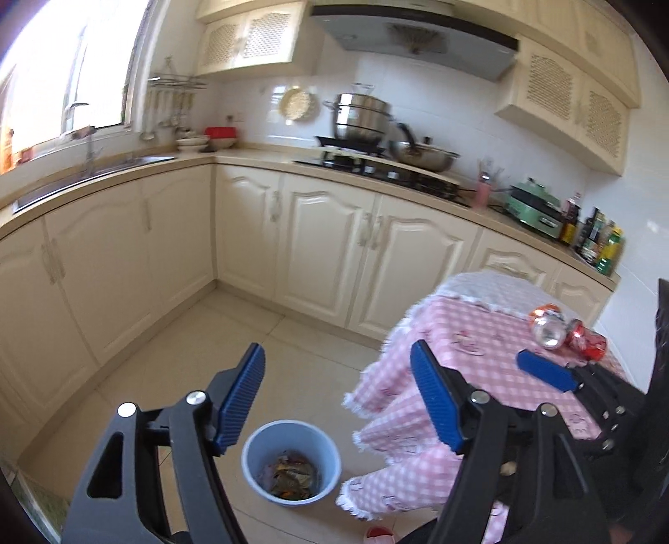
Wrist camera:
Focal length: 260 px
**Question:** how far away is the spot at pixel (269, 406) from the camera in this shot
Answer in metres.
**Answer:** 0.897

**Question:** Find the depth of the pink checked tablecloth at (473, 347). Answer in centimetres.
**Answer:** 31.9

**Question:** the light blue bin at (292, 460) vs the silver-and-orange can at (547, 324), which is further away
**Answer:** light blue bin

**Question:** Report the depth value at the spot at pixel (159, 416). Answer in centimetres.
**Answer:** 6.4

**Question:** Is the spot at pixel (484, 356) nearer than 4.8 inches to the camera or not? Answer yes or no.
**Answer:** No

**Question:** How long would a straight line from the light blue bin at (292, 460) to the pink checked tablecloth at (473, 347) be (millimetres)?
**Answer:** 703

